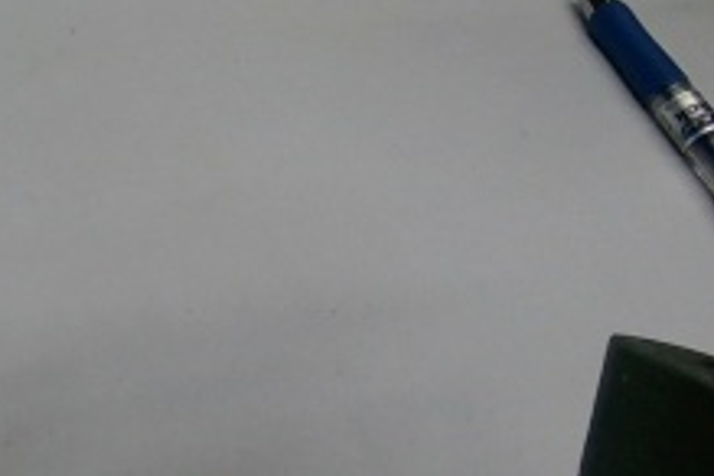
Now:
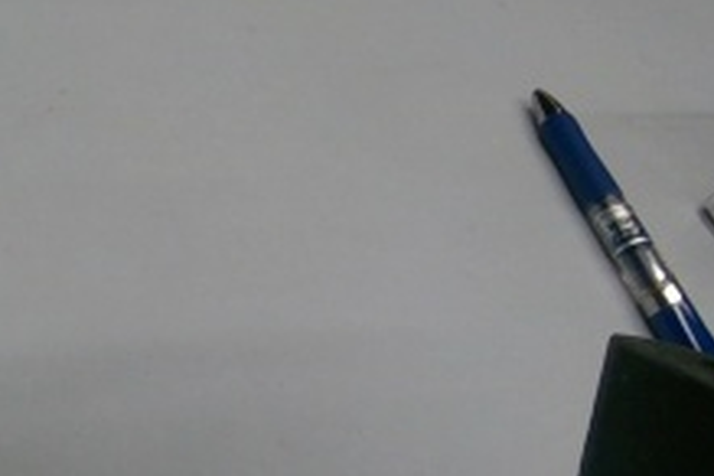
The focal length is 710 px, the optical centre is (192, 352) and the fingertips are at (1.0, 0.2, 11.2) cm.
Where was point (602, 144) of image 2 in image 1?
[661, 29]
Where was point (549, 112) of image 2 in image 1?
[597, 3]
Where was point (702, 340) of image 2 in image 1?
out of view
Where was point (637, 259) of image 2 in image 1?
[712, 148]
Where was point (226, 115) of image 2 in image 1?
[247, 41]
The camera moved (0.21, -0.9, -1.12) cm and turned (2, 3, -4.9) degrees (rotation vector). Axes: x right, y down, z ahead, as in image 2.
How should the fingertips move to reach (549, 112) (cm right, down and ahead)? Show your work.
In image 1: (597, 3)
Lens distortion: small
Without the rotation = (597, 3) rotated by (-2, -3, 4.9) degrees = (569, 75)
Disparity in y = 75 - 112 = -37 px
Pixels from centre = 75 - 352 = -277 px
Depth = (focal length × move down - pixels from centre × move ahead) / disparity = (710 × (-0.9) - (-277) × (-1.12)) / (-37) = (-639 - 310.24) / (-37) = -949.24 / (-37) = 25.7 cm
Right of the camera = (x - centre x) × depth / focal length = (549 - 192) × 25.7 / 710 = 12.9 cm
Down from the camera = (y - centre y) × depth / focal length = (112 - 352) × 25.7 / 710 = -8.7 cm
From the fingertips = (right, down, depth) - fingertips = (12.9, -8.7, 25.7) - (1.0, 0.2, 11.2) = (11.9, -8.9, 14.5) cm
Between the fingers? no
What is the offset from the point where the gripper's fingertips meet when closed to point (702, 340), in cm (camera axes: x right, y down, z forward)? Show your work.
In image 1: out of view, so can't triangulate
Depth ≈ 20.3 cm
Right of the camera = (x - centre x) × depth / focal length = (702 - 192) × 20.3 / 710 = 14.6 cm
Down from the camera = (y - centre y) × depth / focal length = (340 - 352) × 20.3 / 710 = -0.3 cm
From the fingertips = (right, down, depth) - fingertips = (14.6, -0.3, 20.3) - (1.0, 0.2, 11.2) = (13.6, -0.5, 9.1) cm
Between the fingers? no
